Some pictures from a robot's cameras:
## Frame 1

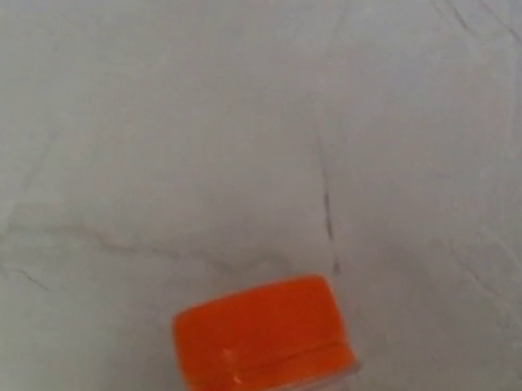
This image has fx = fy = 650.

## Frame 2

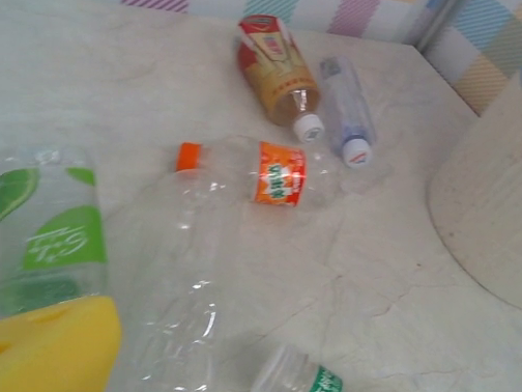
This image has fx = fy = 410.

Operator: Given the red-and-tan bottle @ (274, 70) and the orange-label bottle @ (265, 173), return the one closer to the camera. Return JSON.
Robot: {"result": "orange-label bottle"}
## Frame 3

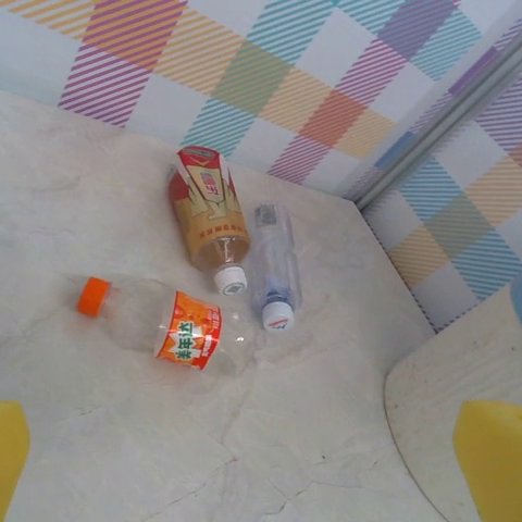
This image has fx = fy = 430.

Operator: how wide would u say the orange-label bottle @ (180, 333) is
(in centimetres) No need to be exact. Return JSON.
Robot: {"result_cm": 4}
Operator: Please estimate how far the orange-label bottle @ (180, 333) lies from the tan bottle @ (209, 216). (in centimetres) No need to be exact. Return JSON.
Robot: {"result_cm": 15}
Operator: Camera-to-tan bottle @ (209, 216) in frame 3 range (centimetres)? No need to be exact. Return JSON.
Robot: {"result_cm": 44}
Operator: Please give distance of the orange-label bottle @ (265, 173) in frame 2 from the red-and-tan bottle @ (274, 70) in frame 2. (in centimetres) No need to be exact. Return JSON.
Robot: {"result_cm": 16}
